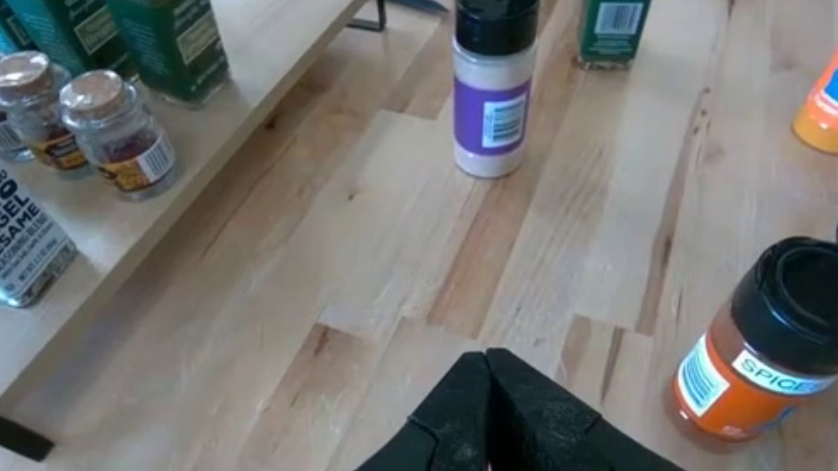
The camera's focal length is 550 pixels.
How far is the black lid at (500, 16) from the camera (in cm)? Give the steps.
Real size ≈ 4.1 cm
Edges: (457, 16), (536, 16)
Apparent size = 536 - 457 = 79 px
Distance from the camera = focal length × real size / apparent size = 550 × 4.1 / 79 = 28.5 cm
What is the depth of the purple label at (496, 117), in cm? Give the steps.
Real size ≈ 4.4 cm
Edges: (456, 116), (527, 118)
Apparent size = √((527 - 456)² + (118 - 116)²) = 71 px
Distance from the camera = focal length × real size / apparent size = 550 × 4.4 / 71 = 34.1 cm
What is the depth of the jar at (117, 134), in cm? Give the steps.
Real size ≈ 3.8 cm
Edges: (87, 155), (149, 114)
Apparent size = √((149 - 87)² + (155 - 114)²) = 74 px
Distance from the camera = focal length × real size / apparent size = 550 × 3.8 / 74 = 28.2 cm
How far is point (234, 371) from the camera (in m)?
0.29
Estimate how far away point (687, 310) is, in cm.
30.1
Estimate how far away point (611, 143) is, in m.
0.38
